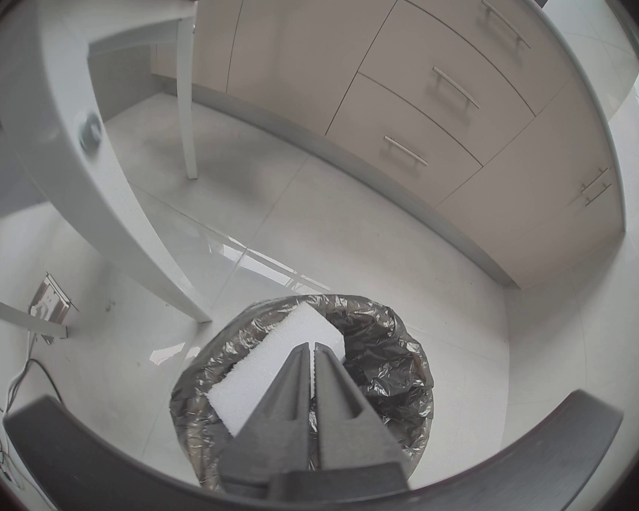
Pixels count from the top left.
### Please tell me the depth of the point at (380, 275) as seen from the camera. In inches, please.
21.5

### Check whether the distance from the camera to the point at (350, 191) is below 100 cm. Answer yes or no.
yes

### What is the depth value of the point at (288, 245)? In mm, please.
470

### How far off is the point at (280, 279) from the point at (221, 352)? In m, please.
0.304

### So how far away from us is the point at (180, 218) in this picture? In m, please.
0.383

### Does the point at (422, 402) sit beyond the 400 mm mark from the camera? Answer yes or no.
no

